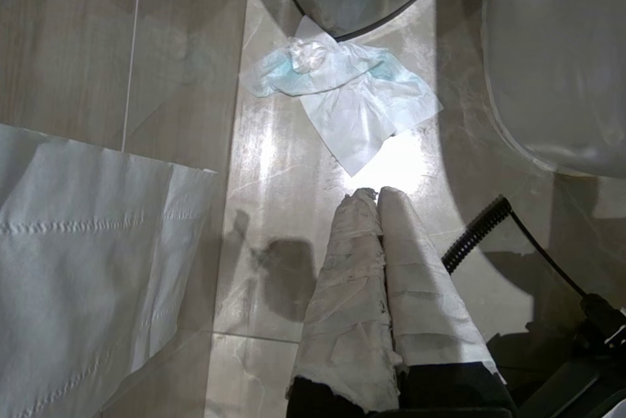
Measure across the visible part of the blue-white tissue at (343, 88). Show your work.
True size: about 13.8 cm
Edges: (313, 125), (377, 48)
Apparent size = sqrt((377 - 313)^2 + (125 - 48)^2) = 100 px
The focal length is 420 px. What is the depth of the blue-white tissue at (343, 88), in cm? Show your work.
Depth = focal length * true size / apparent size = 420 * 13.8 / 100 = 58.0 cm
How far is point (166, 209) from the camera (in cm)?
18.1
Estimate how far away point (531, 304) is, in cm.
60.3
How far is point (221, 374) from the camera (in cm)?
60.4
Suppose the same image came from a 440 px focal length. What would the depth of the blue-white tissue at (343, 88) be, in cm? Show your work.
Depth = focal length * true size / apparent size = 440 * 13.8 / 100 = 60.7 cm
